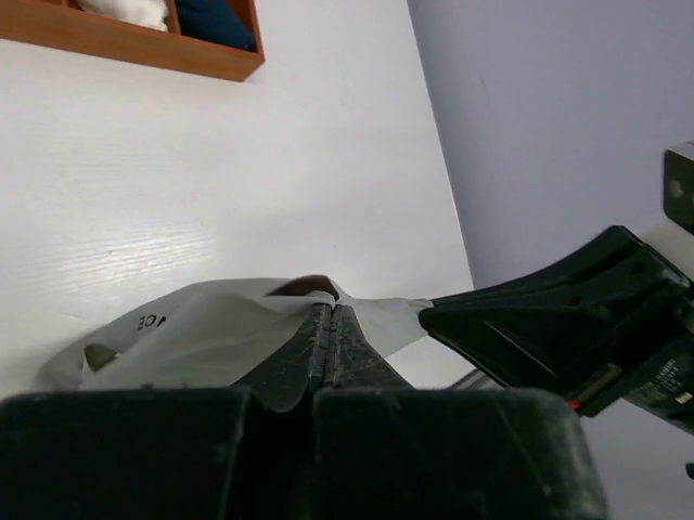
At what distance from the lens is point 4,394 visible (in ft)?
0.96

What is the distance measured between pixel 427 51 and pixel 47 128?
0.63 metres

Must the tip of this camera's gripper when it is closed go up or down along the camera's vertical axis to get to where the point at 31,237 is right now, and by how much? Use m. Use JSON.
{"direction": "up", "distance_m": 0.037}

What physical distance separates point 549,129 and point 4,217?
0.66 metres

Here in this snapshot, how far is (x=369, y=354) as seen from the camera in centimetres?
9.5

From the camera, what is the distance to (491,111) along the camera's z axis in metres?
0.69

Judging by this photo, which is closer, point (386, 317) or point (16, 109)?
point (386, 317)

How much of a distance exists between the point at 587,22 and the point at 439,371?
0.53m

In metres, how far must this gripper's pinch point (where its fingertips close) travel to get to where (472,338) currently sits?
0.12

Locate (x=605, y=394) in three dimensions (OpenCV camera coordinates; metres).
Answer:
(0.132, 0.067, 0.217)

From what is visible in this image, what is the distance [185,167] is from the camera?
40.4cm

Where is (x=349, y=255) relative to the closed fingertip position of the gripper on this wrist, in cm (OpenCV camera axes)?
(0.5, -3.0, 38.6)

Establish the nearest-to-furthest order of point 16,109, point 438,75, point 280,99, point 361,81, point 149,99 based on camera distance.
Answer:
1. point 16,109
2. point 149,99
3. point 280,99
4. point 361,81
5. point 438,75

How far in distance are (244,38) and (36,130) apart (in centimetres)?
20.1

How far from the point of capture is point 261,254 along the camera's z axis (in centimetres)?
44.9

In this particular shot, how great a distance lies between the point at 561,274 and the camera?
22.9 centimetres

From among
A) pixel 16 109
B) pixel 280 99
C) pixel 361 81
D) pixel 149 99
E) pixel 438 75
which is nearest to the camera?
pixel 16 109

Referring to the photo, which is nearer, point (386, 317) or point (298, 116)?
point (386, 317)

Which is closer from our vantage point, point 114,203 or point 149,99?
point 114,203

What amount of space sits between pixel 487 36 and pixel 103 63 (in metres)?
0.57

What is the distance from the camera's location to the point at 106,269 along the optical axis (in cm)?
34.6

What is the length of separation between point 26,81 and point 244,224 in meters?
0.21

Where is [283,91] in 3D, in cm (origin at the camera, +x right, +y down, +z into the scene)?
(-7.9, -20.7, 50.0)

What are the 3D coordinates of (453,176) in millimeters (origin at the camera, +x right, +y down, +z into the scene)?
(183, -159, 749)

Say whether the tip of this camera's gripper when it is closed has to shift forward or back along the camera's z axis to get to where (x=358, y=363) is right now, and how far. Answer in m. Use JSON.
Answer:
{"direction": "back", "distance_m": 0.059}

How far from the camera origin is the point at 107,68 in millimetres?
366

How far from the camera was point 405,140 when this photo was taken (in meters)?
0.65
